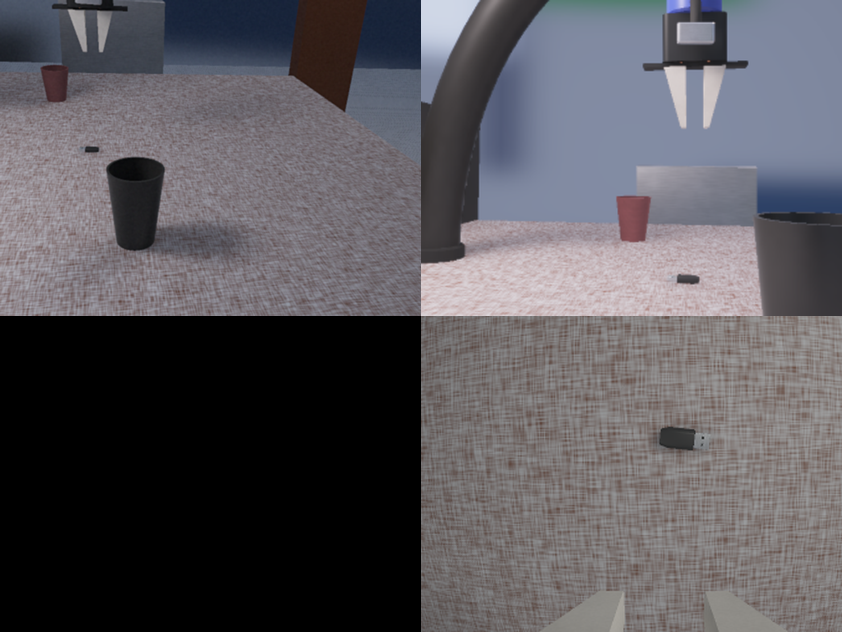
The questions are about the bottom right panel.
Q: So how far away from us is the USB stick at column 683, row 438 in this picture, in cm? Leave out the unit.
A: 27.2
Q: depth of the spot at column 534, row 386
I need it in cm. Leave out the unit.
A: 28.7
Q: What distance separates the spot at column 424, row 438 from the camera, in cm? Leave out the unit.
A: 30.5
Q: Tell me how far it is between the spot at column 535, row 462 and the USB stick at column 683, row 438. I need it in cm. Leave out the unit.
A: 12.1
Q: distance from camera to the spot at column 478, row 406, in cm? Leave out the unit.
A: 29.5
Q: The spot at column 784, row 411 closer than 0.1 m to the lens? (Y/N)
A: N
